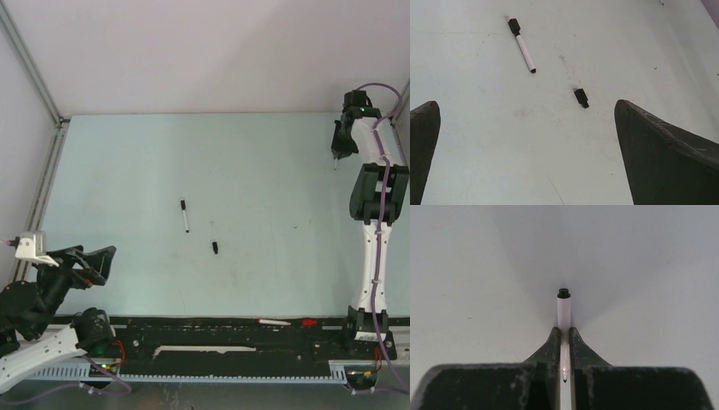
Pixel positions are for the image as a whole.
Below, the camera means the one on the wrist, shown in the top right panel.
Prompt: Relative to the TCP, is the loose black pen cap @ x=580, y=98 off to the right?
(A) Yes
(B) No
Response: (A) Yes

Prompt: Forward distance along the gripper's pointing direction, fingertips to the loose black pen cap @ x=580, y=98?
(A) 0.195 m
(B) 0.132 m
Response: (A) 0.195 m

